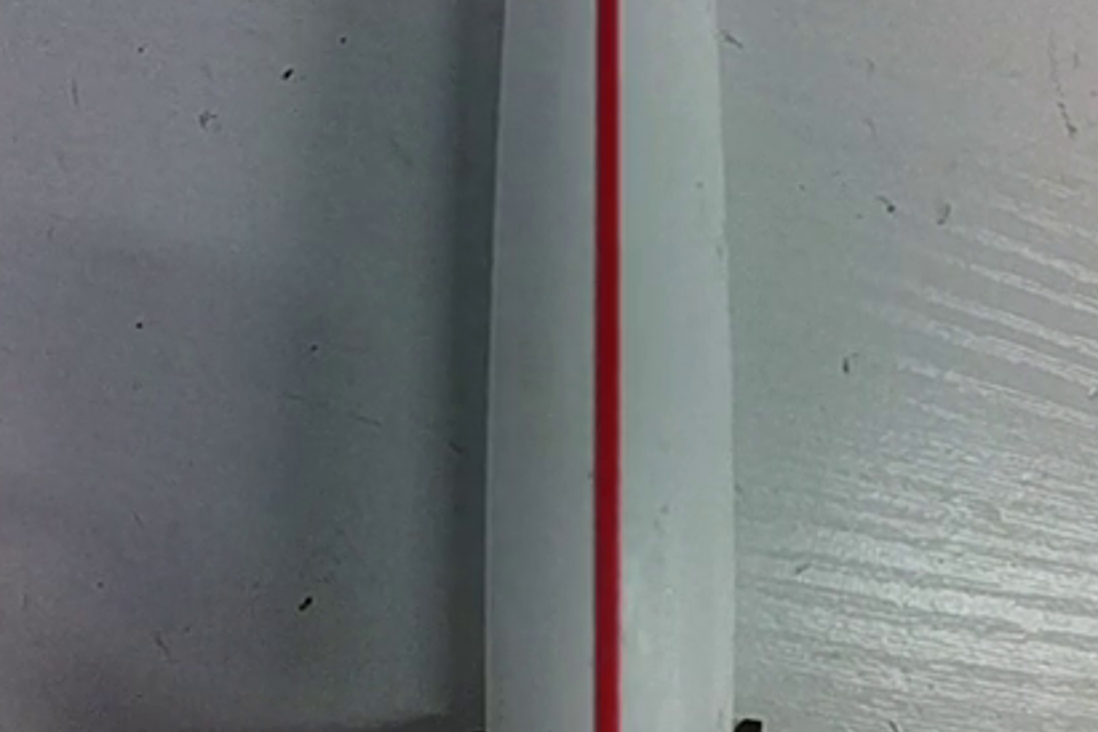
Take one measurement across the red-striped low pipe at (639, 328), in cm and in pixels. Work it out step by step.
True span: about 2.7 cm
Edges: (492, 328), (727, 328)
Apparent span = 727 - 492 = 235 px
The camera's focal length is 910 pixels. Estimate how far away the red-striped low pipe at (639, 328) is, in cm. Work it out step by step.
Distance = focal length * true span / apparent span = 910 * 2.7 / 235 = 10.5 cm
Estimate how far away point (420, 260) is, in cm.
10.9
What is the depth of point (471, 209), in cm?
11.1
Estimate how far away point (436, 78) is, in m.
0.115
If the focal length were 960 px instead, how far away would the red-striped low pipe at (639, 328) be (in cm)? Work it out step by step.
Distance = focal length * true span / apparent span = 960 * 2.7 / 235 = 11.0 cm
